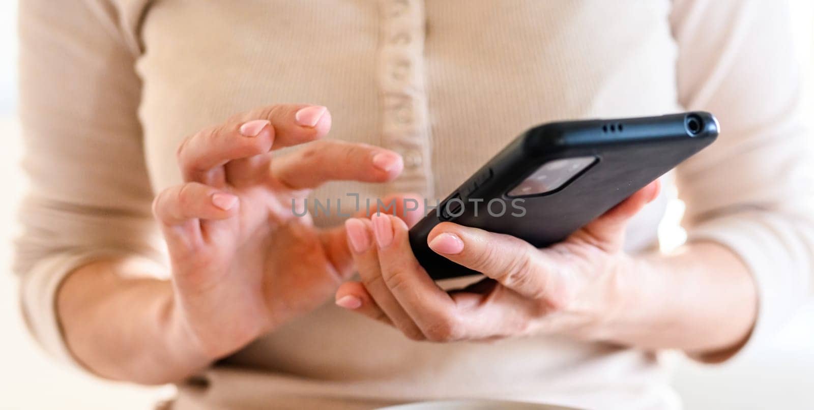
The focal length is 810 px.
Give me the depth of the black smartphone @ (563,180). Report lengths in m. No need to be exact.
Around 0.38 m.
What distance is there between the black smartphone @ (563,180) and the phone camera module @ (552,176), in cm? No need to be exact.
Around 1 cm.
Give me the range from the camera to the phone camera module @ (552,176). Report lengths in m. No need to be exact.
Around 0.37 m.
